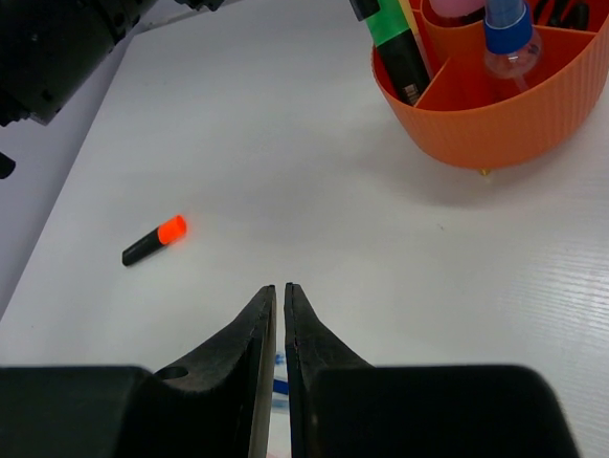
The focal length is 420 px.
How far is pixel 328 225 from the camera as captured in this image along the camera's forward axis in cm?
38.9

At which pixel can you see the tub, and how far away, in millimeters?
(502,123), 263 millimeters

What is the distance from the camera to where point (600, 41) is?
0.773 ft

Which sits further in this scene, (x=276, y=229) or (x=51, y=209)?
(x=51, y=209)

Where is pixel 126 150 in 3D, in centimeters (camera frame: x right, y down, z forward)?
(-28.3, -12.4, 65.1)

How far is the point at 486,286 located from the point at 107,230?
510 mm

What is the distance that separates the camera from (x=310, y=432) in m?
0.032

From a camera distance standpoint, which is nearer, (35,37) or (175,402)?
(175,402)

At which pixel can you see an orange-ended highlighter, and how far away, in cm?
(156, 241), 49.6 cm

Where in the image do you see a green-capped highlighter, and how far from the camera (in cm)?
(391, 34), 29.3 cm

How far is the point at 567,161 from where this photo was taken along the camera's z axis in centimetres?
30.1

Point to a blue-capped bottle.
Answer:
(508, 34)

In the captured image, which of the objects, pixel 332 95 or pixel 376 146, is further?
pixel 332 95

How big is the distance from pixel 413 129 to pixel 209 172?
0.949 ft

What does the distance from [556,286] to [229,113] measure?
0.422 meters

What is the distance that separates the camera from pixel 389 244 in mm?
349

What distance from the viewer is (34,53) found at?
6.10 inches

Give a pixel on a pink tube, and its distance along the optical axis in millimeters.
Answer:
(451, 1), 243 millimeters

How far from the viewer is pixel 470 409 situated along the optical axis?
3.2cm

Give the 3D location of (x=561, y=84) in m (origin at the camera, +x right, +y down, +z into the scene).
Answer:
(0.150, -0.085, 0.245)

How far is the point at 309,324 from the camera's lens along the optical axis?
106 millimetres

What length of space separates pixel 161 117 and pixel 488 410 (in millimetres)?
671
